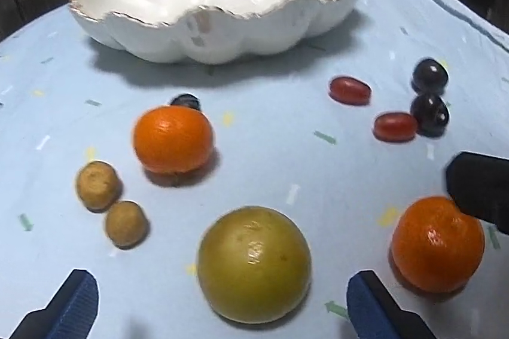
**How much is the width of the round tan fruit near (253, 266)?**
Close to 1.7 inches.

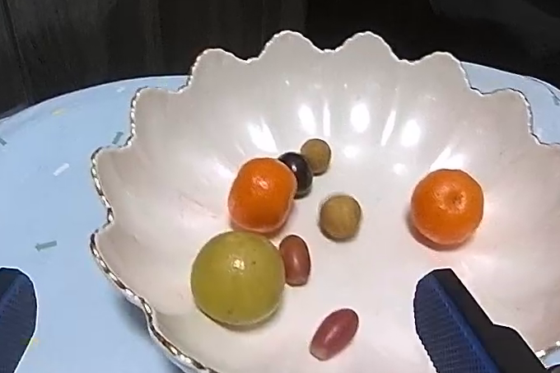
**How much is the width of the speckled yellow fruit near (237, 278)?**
Close to 1.8 inches.

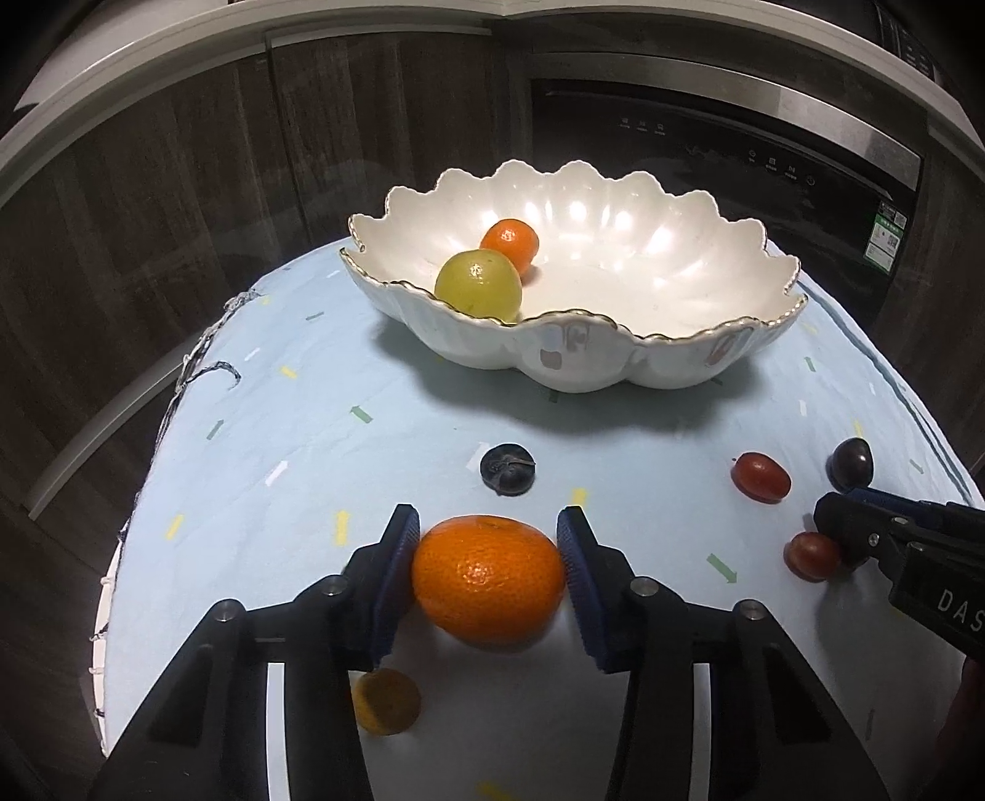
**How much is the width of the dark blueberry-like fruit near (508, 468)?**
Close to 0.9 inches.

